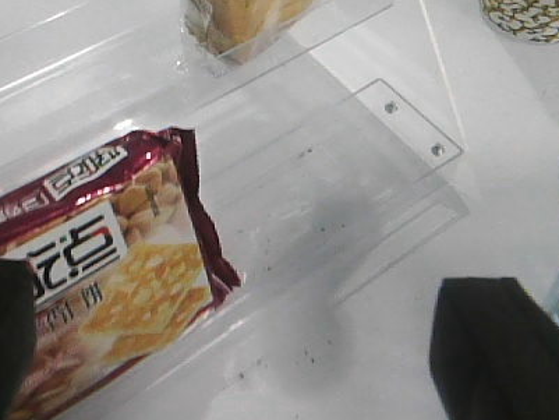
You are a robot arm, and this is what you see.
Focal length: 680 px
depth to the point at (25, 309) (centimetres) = 10.2
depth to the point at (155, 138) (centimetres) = 31.7
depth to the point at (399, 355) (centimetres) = 40.0
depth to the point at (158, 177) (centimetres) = 31.0
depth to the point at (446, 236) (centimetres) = 44.3
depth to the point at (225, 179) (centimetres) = 46.0
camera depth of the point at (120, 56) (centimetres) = 51.2
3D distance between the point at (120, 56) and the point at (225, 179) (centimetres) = 13.9
